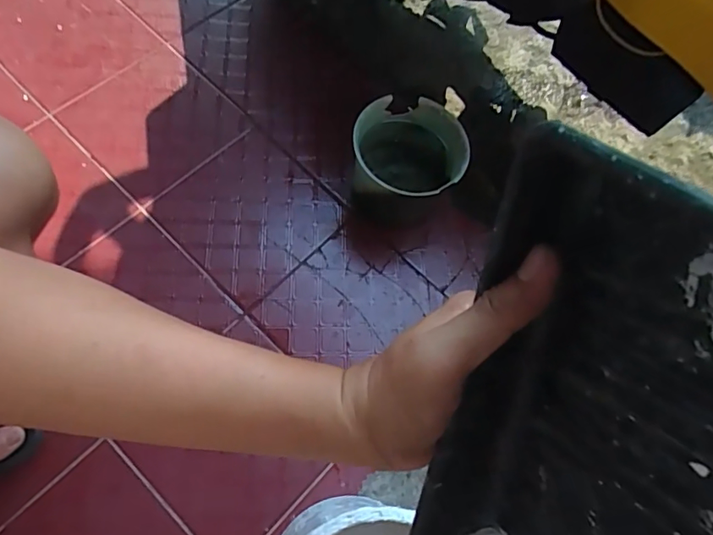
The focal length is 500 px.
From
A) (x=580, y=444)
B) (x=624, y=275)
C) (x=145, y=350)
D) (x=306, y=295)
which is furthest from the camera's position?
(x=306, y=295)

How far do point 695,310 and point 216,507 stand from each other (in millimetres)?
527

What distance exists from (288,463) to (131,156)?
0.473 m

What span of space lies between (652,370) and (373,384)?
0.112m

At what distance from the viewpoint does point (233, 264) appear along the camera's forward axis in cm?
65.7

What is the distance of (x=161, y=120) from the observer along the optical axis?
73.5 centimetres

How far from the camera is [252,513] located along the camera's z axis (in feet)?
1.774

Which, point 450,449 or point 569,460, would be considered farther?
point 450,449

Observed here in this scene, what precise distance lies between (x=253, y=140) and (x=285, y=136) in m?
0.047

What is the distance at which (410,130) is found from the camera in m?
0.649

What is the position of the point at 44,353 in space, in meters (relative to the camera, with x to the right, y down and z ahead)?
(-0.150, 0.041, 0.238)

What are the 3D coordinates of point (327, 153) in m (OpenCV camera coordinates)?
(-0.042, -0.164, 0.715)

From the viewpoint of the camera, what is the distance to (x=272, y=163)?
70.7 centimetres

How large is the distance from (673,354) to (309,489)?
0.476 meters

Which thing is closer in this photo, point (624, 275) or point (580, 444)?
point (624, 275)

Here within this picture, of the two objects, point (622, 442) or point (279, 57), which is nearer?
point (622, 442)

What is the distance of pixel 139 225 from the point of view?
0.662 metres

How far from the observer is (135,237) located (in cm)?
65.2

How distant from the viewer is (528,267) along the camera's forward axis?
19.2cm

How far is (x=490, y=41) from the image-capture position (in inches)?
34.31

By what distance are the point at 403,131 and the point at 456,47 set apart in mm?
303

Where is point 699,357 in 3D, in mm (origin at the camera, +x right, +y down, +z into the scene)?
(105, 28, 153)

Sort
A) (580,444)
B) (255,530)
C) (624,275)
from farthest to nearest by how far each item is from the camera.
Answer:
(255,530) → (580,444) → (624,275)
